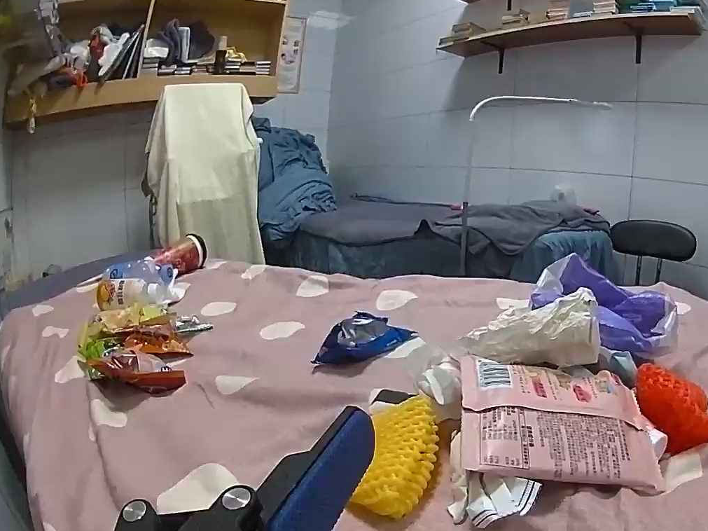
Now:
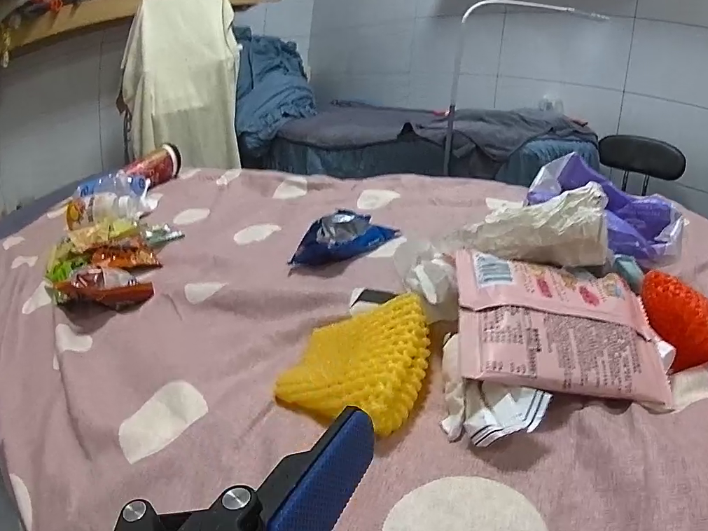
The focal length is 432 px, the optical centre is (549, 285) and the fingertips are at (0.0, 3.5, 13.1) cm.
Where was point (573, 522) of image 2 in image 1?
out of view
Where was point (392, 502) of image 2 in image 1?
out of view
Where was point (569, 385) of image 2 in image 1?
[560, 475]
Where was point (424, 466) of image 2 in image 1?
out of view
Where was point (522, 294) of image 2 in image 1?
[517, 395]
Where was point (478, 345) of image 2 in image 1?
[478, 441]
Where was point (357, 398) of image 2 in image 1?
[373, 486]
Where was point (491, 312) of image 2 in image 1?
[490, 413]
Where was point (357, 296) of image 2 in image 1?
[375, 396]
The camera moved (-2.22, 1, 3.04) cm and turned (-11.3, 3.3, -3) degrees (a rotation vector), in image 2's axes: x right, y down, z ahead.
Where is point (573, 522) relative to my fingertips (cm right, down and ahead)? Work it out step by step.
In image 1: out of view, so can't triangulate
Depth ≈ 15.8 cm
Right of the camera ≈ 1.0 cm
Down from the camera ≈ 9.8 cm
From the fingertips = (right, down, depth) − fingertips = (1.0, 9.8, 15.8) − (0.0, 3.5, 13.1) = (1.0, 6.3, 2.7) cm
Between the fingers? no
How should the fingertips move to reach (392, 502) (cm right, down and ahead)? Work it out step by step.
In image 1: out of view, so can't triangulate
Depth ≈ 16.0 cm
Right of the camera ≈ -6.8 cm
Down from the camera ≈ 9.4 cm
From the fingertips = (right, down, depth) − fingertips = (-6.8, 9.4, 16.0) − (0.0, 3.5, 13.1) = (-6.8, 5.9, 2.9) cm
Between the fingers? no
